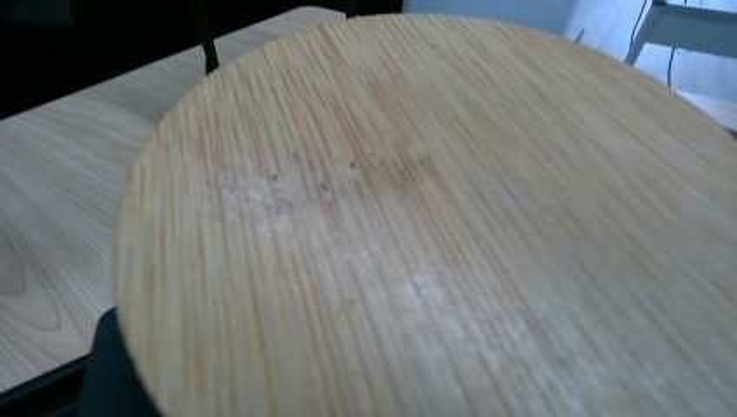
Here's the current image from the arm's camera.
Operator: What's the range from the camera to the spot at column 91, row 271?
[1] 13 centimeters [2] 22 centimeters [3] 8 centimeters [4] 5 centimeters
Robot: 2
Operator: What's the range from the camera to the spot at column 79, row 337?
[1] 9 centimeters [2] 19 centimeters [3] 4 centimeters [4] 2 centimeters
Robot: 2
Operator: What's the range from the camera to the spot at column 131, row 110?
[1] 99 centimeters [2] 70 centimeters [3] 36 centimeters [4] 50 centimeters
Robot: 3
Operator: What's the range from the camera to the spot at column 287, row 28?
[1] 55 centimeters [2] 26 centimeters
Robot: 1
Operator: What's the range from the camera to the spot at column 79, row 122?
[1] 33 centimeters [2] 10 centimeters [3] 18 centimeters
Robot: 1
